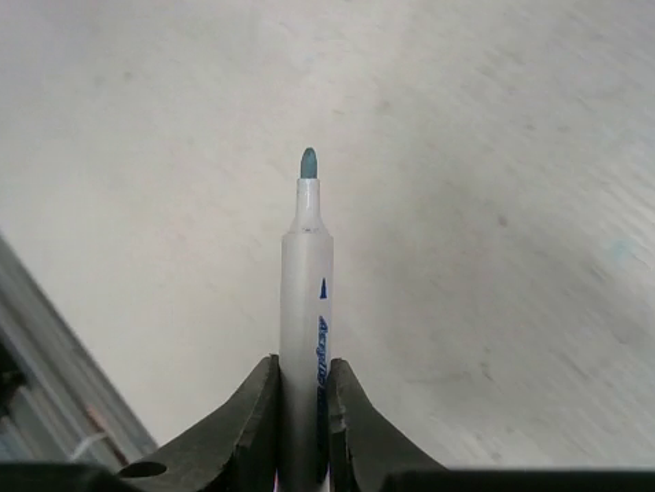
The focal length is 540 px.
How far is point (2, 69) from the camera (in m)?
0.320
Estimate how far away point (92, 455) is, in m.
0.316
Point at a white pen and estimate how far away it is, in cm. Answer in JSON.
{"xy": [308, 243], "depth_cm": 12.9}
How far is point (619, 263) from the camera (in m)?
0.184
